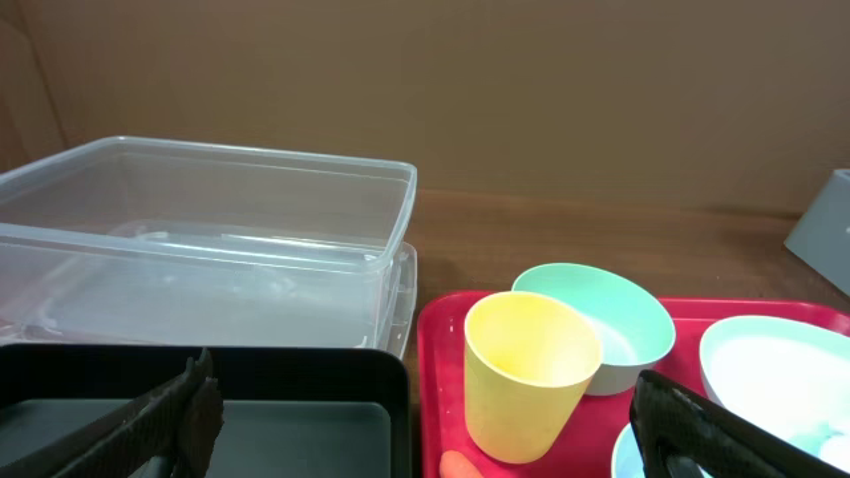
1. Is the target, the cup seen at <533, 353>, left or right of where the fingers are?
Right
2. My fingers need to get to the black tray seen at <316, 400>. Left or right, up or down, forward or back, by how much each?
73 mm to the left, 153 mm down, 143 mm forward
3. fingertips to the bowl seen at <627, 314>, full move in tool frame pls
174 mm to the right, 146 mm down, 233 mm forward
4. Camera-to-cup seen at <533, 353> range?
Roughly 282 mm
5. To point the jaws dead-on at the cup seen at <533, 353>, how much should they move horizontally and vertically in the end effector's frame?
71 mm to the right, 119 mm down
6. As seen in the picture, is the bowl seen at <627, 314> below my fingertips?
No
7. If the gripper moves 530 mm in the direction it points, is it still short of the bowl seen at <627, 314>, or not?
No
